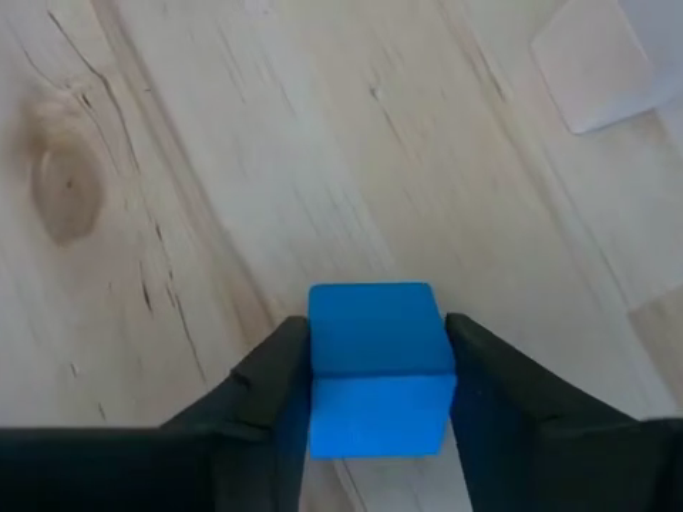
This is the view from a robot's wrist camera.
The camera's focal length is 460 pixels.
Estimate the distance from the camera to the small blue block seen at (373, 366). Measure in inches. Tell me briefly.

Roughly 3.6 inches from the viewpoint.

At what distance from the camera does the spot at (94, 342) appear? Measure in inches. Tell me briefly.

Approximately 4.3 inches.

Which of these is closer to the viewer: the spot at (436, 326) or the spot at (606, 346)? Answer in a sentence.

I'd say the spot at (436, 326).

